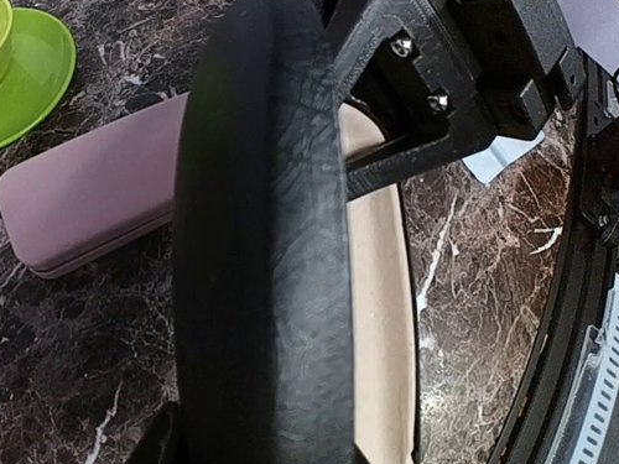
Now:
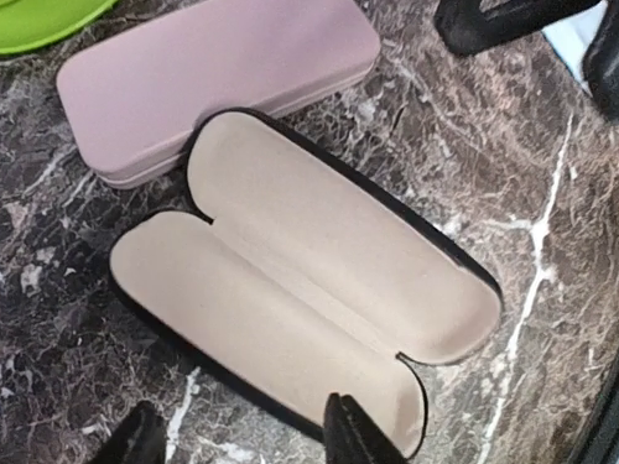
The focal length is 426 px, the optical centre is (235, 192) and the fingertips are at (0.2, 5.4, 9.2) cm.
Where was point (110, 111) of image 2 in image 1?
[35, 215]
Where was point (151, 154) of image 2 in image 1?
[65, 250]
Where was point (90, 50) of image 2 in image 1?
[23, 163]
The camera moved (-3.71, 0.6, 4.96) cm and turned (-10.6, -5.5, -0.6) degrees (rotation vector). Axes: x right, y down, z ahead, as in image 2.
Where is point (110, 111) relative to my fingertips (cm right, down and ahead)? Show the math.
Match in image 1: (35, 215)
Lens distortion: too large to triangulate
Depth by eye ≈ 19.1 cm
Right of the camera ≈ -5.8 cm
Down from the camera ≈ -3.7 cm
From the fingertips = (right, down, depth) − fingertips = (-5.8, -3.7, 19.1) − (0.2, 5.4, 9.2) = (-6.0, -9.1, 9.9) cm
Between the fingers? no
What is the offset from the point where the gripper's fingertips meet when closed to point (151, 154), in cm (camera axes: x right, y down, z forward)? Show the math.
Match in image 1: (65, 250)
Lens distortion: too large to triangulate
Depth by eye ≈ 18.8 cm
Right of the camera = (x − centre x) × depth ÷ focal length = (151 − 235) × 18.8 ÷ 426 = -3.7 cm
Down from the camera = (y − centre y) × depth ÷ focal length = (154 − 192) × 18.8 ÷ 426 = -1.7 cm
From the fingertips = (right, down, depth) − fingertips = (-3.7, -1.7, 18.8) − (0.2, 5.4, 9.2) = (-3.9, -7.1, 9.6) cm
Between the fingers? no
